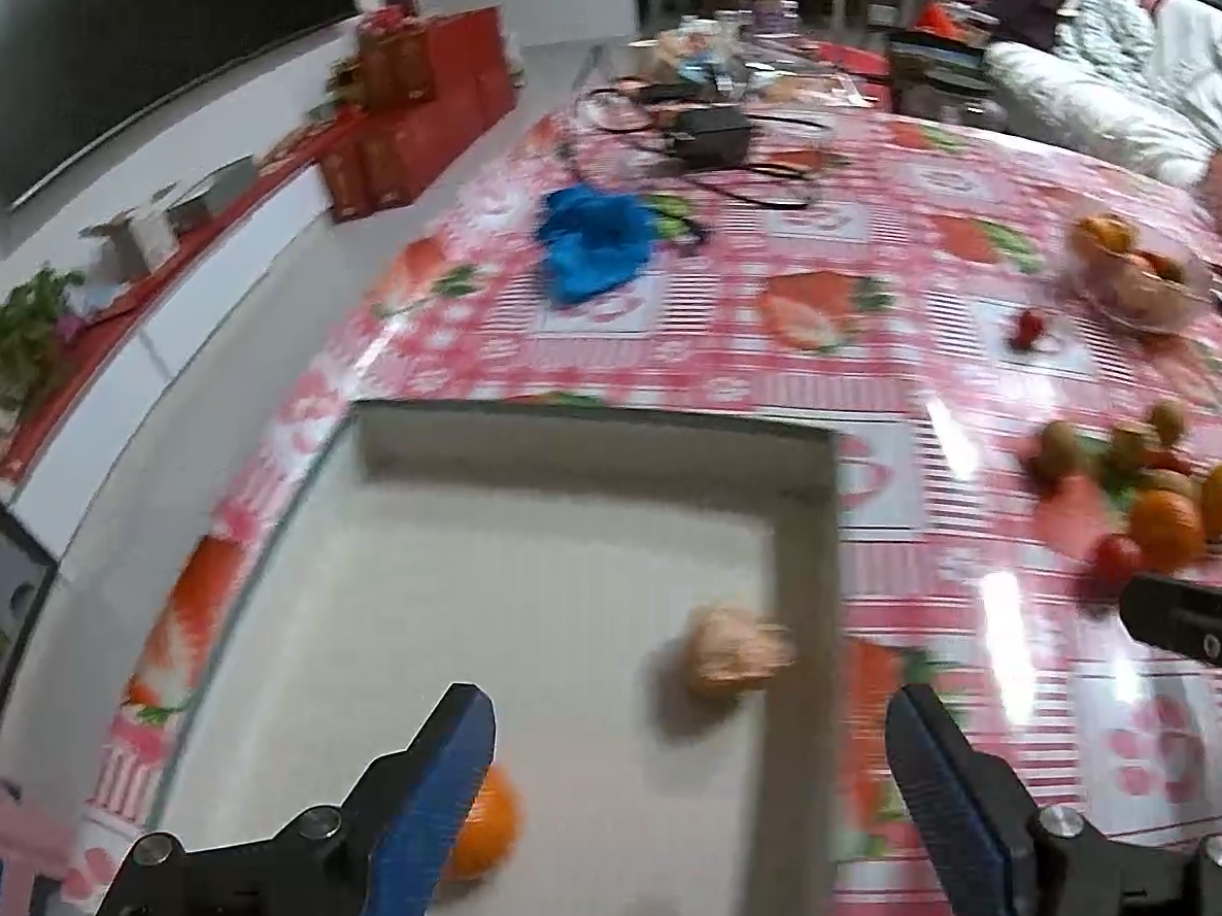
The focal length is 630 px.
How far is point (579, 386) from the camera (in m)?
0.297
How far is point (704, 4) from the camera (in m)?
3.917
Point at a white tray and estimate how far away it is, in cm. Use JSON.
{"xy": [807, 569], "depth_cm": 22.6}
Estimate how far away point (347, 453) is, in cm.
24.0
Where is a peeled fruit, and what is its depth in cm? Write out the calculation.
Position in the image: (734, 650)
Opposite edges: (681, 640), (777, 674)
Size in the image = sqrt((777 - 681)**2 + (674 - 640)**2) = 102 px
Actual size ~ 3.0 cm
Depth = focal length * actual size / size in the image = 630 * 3.0 / 102 = 18.5 cm
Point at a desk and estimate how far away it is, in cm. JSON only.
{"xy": [962, 260], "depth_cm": 36.8}
